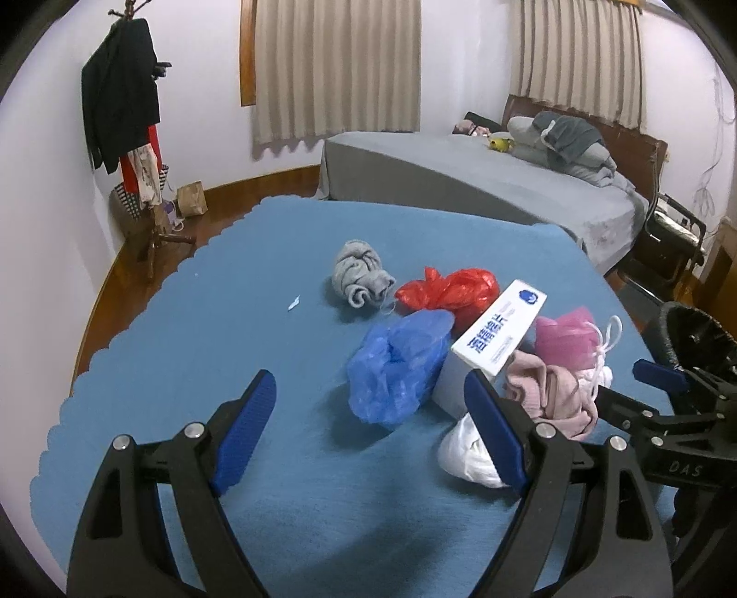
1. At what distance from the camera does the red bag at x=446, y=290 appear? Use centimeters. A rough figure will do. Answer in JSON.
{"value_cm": 22}
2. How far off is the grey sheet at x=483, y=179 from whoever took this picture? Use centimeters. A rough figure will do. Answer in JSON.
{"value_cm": 88}
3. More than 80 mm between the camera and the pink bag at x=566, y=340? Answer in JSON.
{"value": true}
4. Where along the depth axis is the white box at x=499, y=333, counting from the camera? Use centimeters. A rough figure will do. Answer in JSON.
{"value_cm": 16}
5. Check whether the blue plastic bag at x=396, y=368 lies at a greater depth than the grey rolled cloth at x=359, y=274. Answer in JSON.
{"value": false}
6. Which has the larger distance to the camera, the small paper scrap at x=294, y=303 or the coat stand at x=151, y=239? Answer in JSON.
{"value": "coat stand"}
